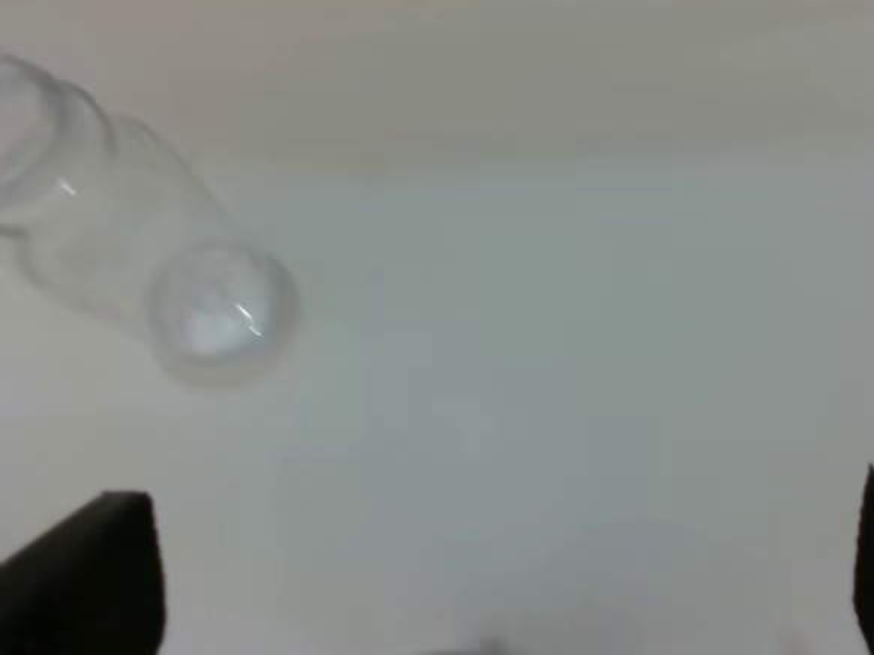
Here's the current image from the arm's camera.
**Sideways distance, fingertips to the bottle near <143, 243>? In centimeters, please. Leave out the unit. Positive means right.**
-15.0

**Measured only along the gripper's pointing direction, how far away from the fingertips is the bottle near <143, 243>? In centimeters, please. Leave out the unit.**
30.5

